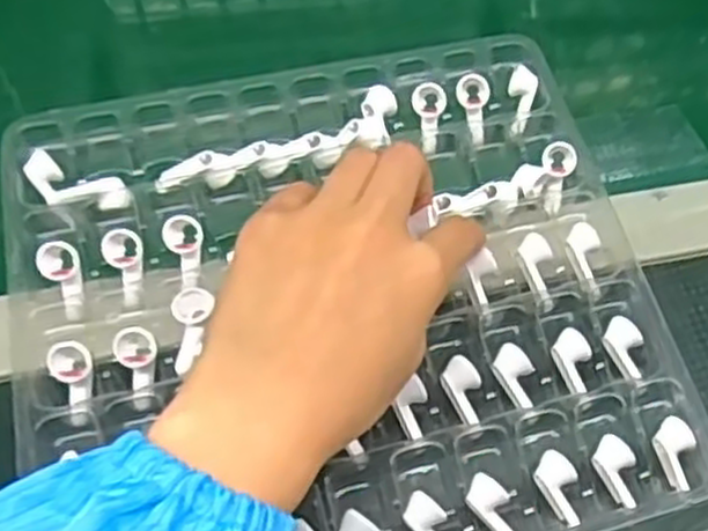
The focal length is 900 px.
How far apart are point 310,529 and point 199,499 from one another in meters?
0.080

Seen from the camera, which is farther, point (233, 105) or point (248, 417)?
point (233, 105)

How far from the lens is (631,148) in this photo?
2.481 ft

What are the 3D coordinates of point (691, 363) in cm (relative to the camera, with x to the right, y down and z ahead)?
(14.8, 4.3, 37.3)

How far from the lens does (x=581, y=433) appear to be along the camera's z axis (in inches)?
13.55

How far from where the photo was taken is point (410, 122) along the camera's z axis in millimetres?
436

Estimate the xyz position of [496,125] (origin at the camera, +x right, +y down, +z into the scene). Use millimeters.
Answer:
(71, -69, 437)

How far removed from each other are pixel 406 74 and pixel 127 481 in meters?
0.262

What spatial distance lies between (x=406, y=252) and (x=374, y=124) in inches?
5.57

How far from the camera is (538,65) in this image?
43.8 centimetres

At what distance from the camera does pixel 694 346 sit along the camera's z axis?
37.6 cm

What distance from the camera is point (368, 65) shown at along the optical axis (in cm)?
44.2

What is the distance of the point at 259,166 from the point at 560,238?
14.1cm

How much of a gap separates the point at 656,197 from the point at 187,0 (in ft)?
1.140

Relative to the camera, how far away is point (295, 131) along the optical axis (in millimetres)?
437

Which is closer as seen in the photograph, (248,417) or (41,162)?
(248,417)

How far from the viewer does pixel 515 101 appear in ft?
1.435

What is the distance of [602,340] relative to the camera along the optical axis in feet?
1.178

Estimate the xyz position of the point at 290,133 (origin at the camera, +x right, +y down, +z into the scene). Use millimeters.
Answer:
(-28, -62, 437)

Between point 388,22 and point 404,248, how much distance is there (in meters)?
0.388
